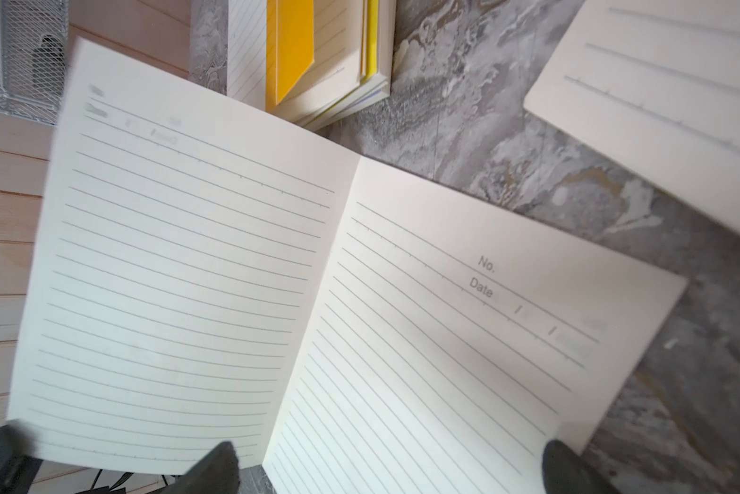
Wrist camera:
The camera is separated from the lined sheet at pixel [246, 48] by 199 millimetres.
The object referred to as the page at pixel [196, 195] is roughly 196 millimetres long.
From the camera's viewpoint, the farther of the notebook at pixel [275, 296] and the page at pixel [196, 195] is the notebook.
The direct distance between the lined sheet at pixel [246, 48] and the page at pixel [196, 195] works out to 109 millimetres.
